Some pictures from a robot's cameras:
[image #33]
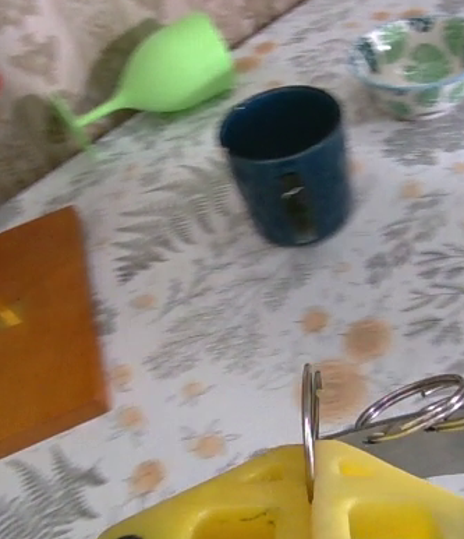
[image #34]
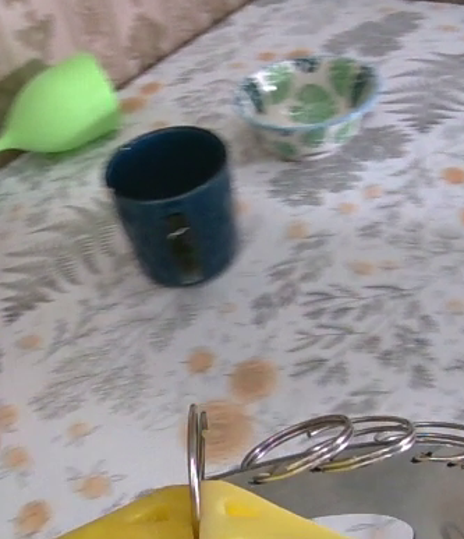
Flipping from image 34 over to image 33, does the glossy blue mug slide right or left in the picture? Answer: Right
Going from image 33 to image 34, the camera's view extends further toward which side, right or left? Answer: Right
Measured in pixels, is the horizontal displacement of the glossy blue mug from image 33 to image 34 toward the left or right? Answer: Left
